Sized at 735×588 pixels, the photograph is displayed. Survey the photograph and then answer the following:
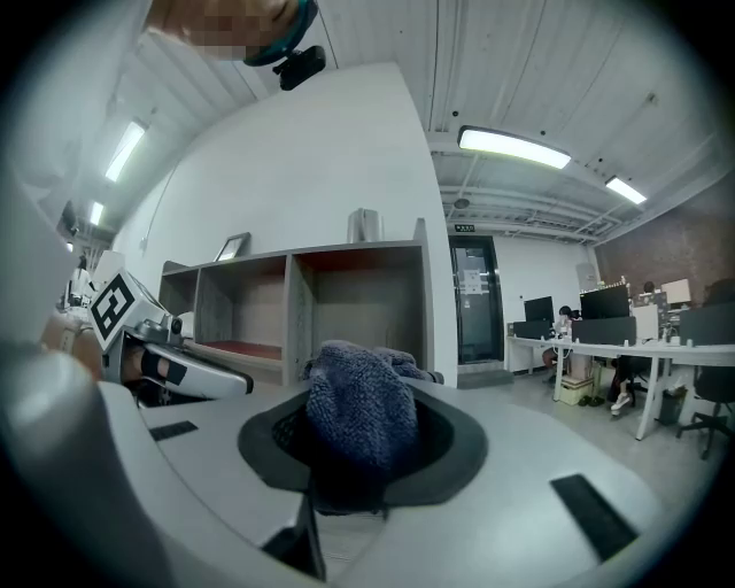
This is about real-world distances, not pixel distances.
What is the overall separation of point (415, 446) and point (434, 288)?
0.366 meters

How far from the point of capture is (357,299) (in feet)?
1.384

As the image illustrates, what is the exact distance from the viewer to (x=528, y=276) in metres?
2.702

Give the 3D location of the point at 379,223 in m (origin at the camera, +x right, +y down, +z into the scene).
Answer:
(0.025, -0.141, 0.348)

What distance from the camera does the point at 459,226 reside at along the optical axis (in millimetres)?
2736

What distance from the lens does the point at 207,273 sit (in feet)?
1.265

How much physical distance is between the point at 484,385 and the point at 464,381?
1.054ft

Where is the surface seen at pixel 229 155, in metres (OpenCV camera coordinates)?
(-0.786, -0.770, 0.674)

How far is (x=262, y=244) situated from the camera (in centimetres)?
50.2

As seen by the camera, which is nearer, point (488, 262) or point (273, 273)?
point (273, 273)

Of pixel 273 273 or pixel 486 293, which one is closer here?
pixel 273 273

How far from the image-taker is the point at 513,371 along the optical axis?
2.395 metres

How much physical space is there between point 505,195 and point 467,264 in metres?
1.422

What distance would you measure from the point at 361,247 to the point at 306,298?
17.1 cm

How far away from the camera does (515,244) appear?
2867 mm

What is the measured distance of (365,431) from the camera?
6.8cm

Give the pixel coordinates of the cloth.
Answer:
(362, 416)

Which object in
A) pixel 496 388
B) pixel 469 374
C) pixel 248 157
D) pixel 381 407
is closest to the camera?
pixel 381 407
